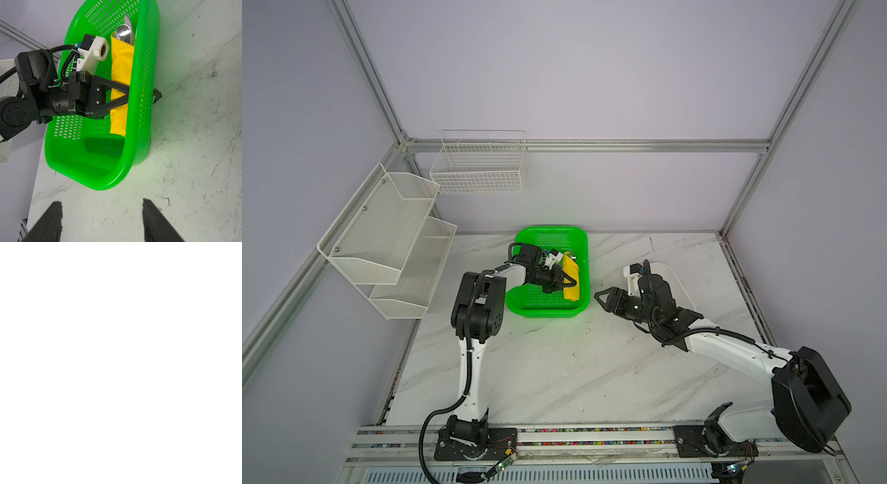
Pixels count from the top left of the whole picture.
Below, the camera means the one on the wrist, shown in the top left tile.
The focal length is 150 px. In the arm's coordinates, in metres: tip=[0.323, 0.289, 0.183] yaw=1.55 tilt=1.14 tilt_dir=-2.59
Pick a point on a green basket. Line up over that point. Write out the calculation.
Green basket: at (119, 178)
Spot straight below the gripper: (192, 198)
Error right in the picture ≈ -0.053 m
Error up in the picture ≈ 0.023 m
Picture right, in the arm's axes = (cos(yaw), sin(yaw)) = (cos(1.55), sin(1.55)) = (0.021, 1.000)
Picture up, in the arm's axes = (-sin(yaw), cos(yaw)) = (-1.000, 0.021)
Move = error right * picture right + error up * picture up = -0.053 * (0.021, 1.000) + 0.023 * (-1.000, 0.021) = (-0.024, -0.053) m
Goal = tip + move = (0.323, 0.289) + (-0.024, -0.053) = (0.299, 0.236) m
Length of the move = sqrt((-0.024)^2 + (-0.053)^2) = 0.058 m
Lined up already (within 0.02 m)? 0.058 >= 0.02, so no
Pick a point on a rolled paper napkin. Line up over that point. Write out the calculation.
Rolled paper napkin: at (121, 62)
Spot straight below the gripper: (192, 198)
Error right in the picture ≈ -0.040 m
Error up in the picture ≈ 0.201 m
Picture right, in the arm's axes = (cos(yaw), sin(yaw)) = (cos(1.55), sin(1.55)) = (0.021, 1.000)
Picture up, in the arm's axes = (-sin(yaw), cos(yaw)) = (-1.000, 0.021)
Move = error right * picture right + error up * picture up = -0.040 * (0.021, 1.000) + 0.201 * (-1.000, 0.021) = (-0.202, -0.036) m
Goal = tip + move = (0.323, 0.289) + (-0.202, -0.036) = (0.121, 0.253) m
Length of the move = sqrt((-0.202)^2 + (-0.036)^2) = 0.205 m
Lined up already (within 0.02 m)? 0.205 >= 0.02, so no
